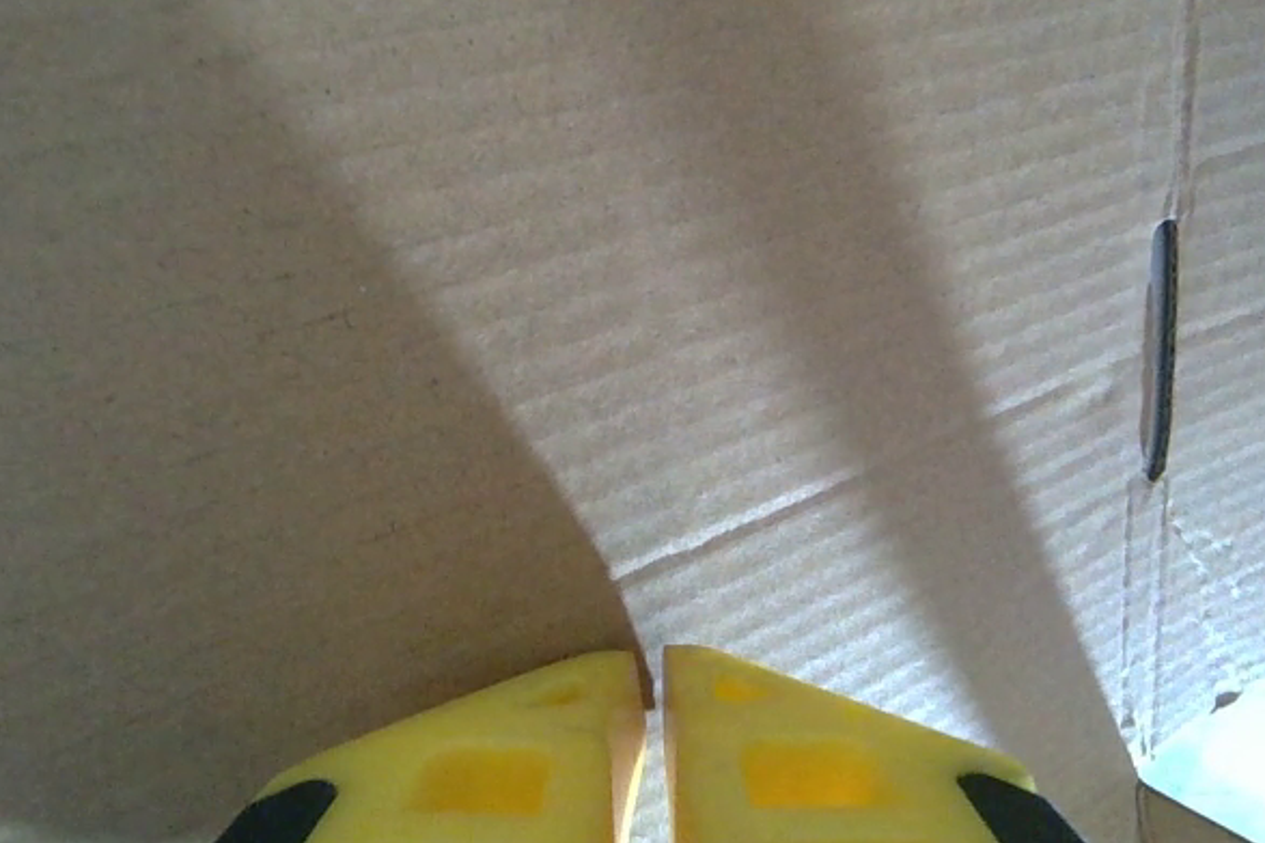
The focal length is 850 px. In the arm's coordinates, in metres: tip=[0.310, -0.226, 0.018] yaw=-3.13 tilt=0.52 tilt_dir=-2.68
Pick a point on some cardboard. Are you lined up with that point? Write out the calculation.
Cardboard: at (509, 261)
Spot straight below the gripper: (641, 691)
Error right in the picture: about -0.013 m
Error up in the picture: about 0.048 m
Picture right, in the arm's axes = (cos(yaw), sin(yaw)) = (cos(-3.13), sin(-3.13)) = (-1.000, -0.012)
Picture up, in the arm's axes = (-sin(yaw), cos(yaw)) = (0.012, -1.000)
Move = error right * picture right + error up * picture up = -0.013 * (-1.000, -0.012) + 0.048 * (0.012, -1.000) = (0.014, -0.048) m
Goal = tip + move = (0.310, -0.226) + (0.014, -0.048) = (0.324, -0.274) m
Length of the move = sqrt(0.014^2 + (-0.048)^2) = 0.050 m
Lined up (within 0.02 m)? 0.050 >= 0.02, so no
